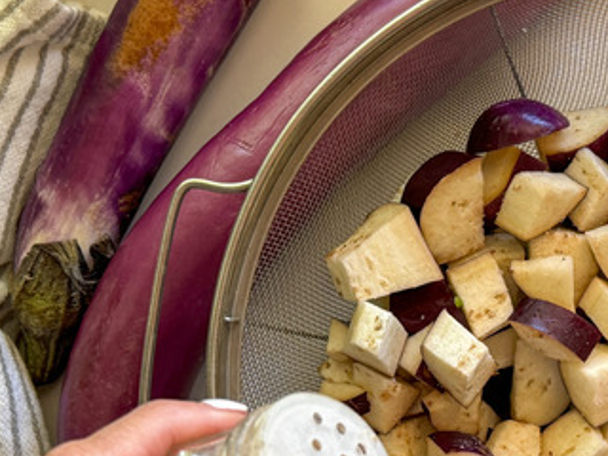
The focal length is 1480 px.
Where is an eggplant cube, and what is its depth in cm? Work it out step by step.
Pixel: (382, 257)
Edge pixels: (333, 282), (422, 236)
Apparent size = sqrt((422 - 333)^2 + (282 - 236)^2) = 100 px
True size: about 3.1 cm
Distance from the camera = focal length * true size / apparent size = 1480 * 3.1 / 100 = 45.9 cm
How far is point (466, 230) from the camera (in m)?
0.468
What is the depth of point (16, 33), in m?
0.488
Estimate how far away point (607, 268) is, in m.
0.465
